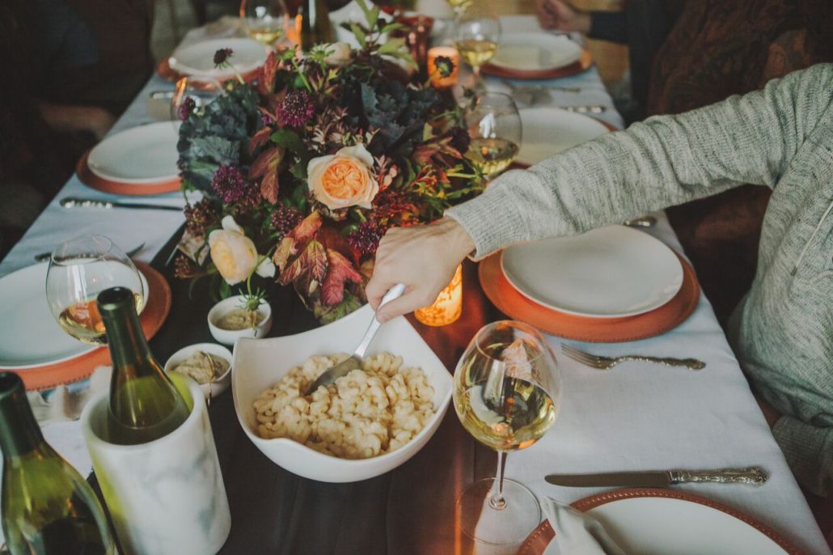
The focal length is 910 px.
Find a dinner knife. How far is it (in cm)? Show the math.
Position in the image: (661, 478)
Opposite edges: (544, 478), (767, 475)
Span in the image = sqrt((767 - 544)^2 + (478 - 475)^2) = 223 px
Real span ≈ 23.7 cm
Depth = focal length * real span / span in the image = 910 * 23.7 / 223 = 96.7 cm
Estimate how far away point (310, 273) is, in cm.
107.4
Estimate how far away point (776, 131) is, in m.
1.234
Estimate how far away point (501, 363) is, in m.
0.908
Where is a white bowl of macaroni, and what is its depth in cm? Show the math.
Position in the image: (341, 409)
Opposite edges: (234, 403), (450, 396)
Span in the image = sqrt((450 - 234)^2 + (403 - 396)^2) = 216 px
Real span ≈ 23.0 cm
Depth = focal length * real span / span in the image = 910 * 23.0 / 216 = 96.9 cm
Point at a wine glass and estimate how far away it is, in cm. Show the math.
Position in the image: (504, 423)
Opposite edges: (496, 544), (510, 322)
Span in the image = sqrt((510 - 496)^2 + (544 - 322)^2) = 222 px
Real span ≈ 22.7 cm
Depth = focal length * real span / span in the image = 910 * 22.7 / 222 = 93.0 cm
